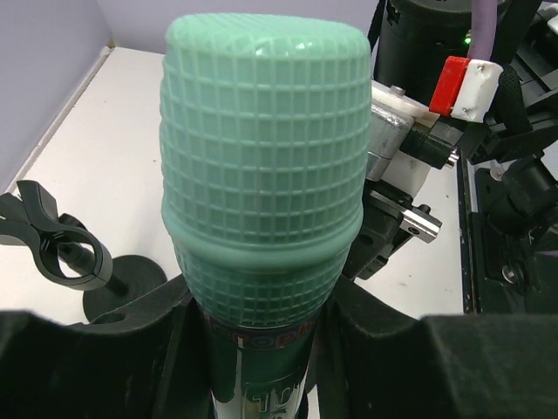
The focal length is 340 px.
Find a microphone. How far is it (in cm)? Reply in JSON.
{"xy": [266, 100], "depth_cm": 5.3}
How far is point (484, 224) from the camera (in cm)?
53.2
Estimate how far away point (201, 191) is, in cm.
6.2
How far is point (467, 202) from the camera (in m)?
0.56
